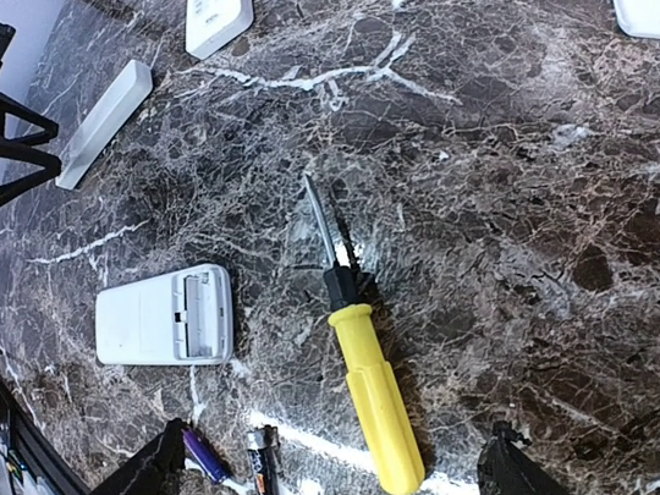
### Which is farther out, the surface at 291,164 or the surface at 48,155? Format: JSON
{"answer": "surface at 48,155"}

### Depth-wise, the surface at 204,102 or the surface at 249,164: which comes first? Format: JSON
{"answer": "surface at 249,164"}

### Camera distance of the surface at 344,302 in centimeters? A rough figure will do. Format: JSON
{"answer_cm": 17}

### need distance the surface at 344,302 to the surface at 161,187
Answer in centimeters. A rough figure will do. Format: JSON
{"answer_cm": 18}

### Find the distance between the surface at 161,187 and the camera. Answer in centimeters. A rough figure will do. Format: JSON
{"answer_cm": 28}

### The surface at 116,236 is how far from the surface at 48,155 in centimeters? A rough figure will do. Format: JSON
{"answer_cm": 10}

